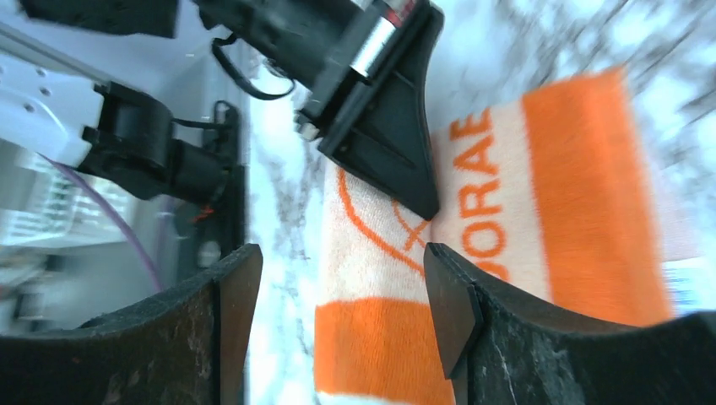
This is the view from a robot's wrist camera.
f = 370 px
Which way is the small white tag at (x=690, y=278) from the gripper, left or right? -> right
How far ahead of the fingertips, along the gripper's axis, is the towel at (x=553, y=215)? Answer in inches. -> 1.7
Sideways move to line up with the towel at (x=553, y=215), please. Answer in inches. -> 4.6 to the right
